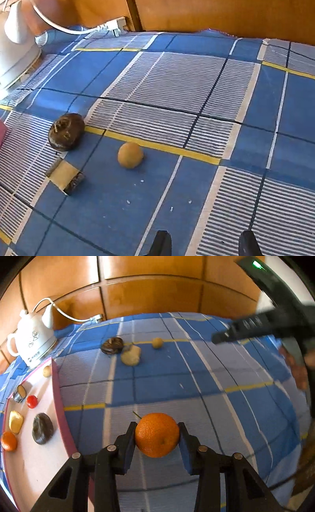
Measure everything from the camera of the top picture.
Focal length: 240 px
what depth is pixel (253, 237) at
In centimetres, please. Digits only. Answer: 9.9
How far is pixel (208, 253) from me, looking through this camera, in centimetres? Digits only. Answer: 15.5
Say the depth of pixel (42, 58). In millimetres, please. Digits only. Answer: 467
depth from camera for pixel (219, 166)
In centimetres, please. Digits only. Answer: 20.0
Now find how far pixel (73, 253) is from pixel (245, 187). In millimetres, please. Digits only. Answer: 160
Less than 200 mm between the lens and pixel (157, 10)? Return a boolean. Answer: False
